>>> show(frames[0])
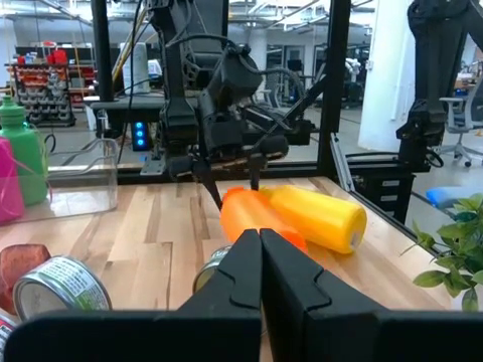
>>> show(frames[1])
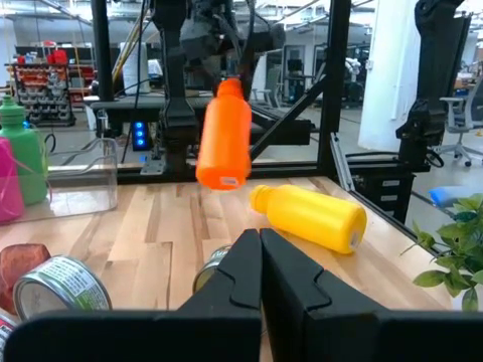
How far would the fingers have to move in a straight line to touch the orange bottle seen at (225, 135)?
371 millimetres
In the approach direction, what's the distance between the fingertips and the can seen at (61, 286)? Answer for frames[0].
122 millimetres
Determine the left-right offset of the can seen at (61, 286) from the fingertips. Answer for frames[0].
148 millimetres to the left
